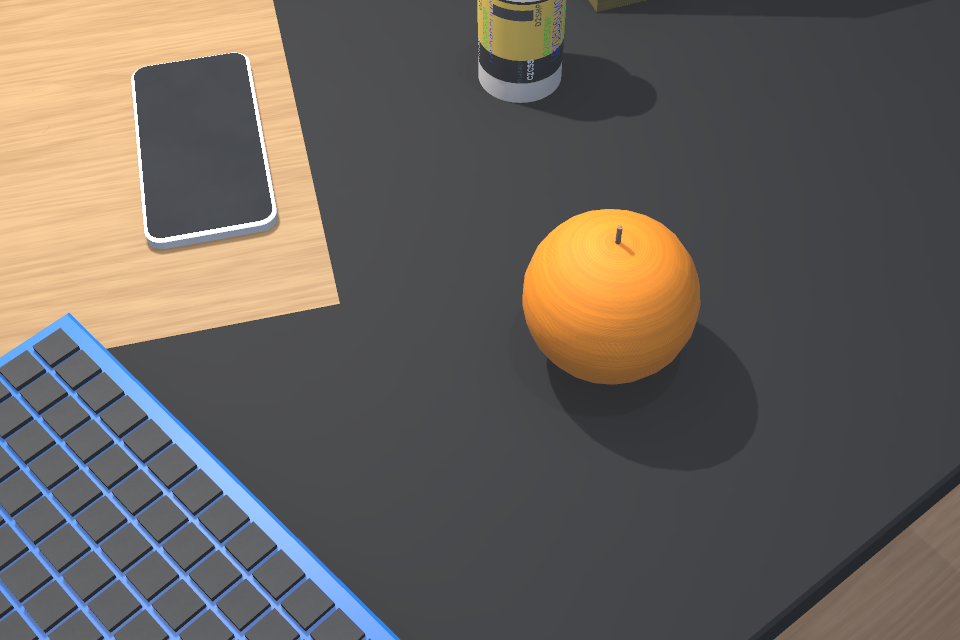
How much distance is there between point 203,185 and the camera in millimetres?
644

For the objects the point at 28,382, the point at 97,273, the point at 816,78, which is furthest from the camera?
the point at 816,78

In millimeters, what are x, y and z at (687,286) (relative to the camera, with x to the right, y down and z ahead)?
(94, -15, 528)

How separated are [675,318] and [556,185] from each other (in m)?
0.157

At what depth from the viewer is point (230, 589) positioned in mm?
490

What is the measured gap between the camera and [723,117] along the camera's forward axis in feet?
2.255

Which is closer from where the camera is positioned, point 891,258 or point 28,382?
point 28,382

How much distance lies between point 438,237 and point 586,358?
5.50 inches

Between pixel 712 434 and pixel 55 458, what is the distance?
0.305m

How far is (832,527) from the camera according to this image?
52.2 centimetres

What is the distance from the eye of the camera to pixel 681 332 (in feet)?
1.738

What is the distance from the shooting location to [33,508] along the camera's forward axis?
0.511 m

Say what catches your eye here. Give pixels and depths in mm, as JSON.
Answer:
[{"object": "phone", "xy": [201, 151], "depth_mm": 660}]

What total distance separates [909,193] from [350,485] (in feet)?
1.157

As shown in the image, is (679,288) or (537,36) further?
(537,36)

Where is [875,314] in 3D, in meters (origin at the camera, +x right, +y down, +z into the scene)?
(0.203, -0.003, 0.596)

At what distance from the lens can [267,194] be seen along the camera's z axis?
2.097 feet

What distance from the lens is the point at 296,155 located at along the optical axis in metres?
0.669
